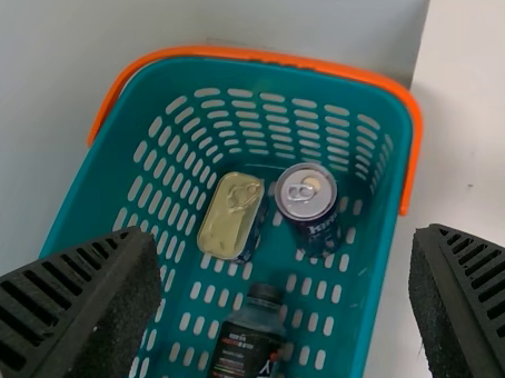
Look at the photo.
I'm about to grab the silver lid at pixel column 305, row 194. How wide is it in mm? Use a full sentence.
Measured across, the silver lid at pixel column 305, row 194 comes to 54 mm.
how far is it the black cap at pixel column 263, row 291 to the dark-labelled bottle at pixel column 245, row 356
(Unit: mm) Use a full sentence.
The straight-line distance between the black cap at pixel column 263, row 291 and the dark-labelled bottle at pixel column 245, row 356 is 67 mm.
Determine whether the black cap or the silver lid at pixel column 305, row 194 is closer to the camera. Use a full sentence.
Out of the black cap and the silver lid at pixel column 305, row 194, closest to the camera is the silver lid.
